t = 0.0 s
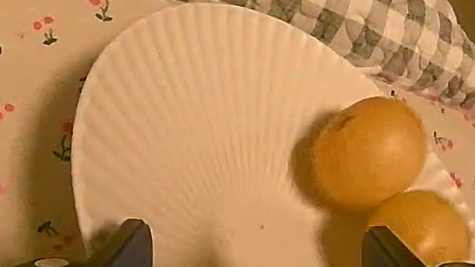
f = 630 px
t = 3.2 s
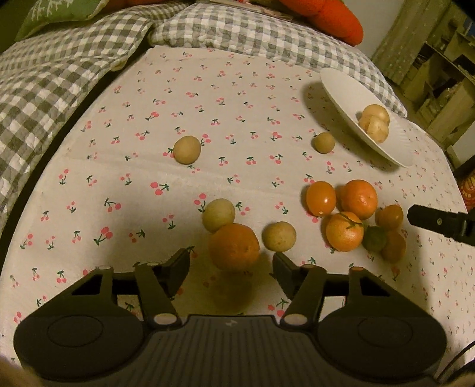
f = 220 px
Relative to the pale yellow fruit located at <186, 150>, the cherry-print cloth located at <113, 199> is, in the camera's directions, 6.8 cm to the left, 4.7 cm down and 1.8 cm back.
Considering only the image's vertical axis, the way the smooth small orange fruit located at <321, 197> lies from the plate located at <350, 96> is down.
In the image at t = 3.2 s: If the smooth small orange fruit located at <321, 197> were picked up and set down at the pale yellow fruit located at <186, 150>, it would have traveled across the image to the left.
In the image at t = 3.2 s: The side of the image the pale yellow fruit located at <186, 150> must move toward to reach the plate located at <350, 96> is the right.
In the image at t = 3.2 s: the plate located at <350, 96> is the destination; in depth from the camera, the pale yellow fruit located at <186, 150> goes farther
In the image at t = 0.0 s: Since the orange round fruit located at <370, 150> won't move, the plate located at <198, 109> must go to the right in the image to meet it.
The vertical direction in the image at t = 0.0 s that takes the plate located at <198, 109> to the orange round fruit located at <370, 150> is down.
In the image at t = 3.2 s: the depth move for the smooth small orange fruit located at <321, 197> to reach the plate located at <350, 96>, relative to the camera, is farther
